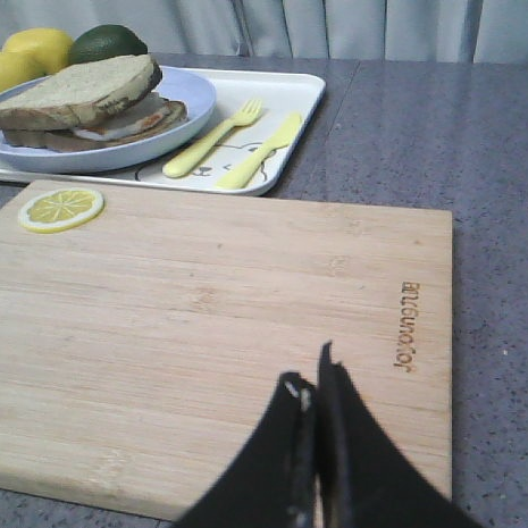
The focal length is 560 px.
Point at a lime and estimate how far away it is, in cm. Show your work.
Position in the image: (101, 42)
Endpoints: (70, 47), (136, 37)
Apparent size = sqrt((136 - 70)**2 + (47 - 37)**2) = 67 px
Actual size ~ 7.4 cm
Distance from the camera = focal length * actual size / apparent size = 560 * 7.4 / 67 = 61.9 cm
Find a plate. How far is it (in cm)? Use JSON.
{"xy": [179, 84], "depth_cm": 61.4}
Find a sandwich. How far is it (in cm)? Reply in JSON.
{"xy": [97, 105], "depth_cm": 45.5}
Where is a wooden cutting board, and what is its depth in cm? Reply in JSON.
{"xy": [119, 346], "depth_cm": 30.2}
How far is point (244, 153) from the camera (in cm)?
50.9
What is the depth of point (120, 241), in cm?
38.1
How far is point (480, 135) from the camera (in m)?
0.53
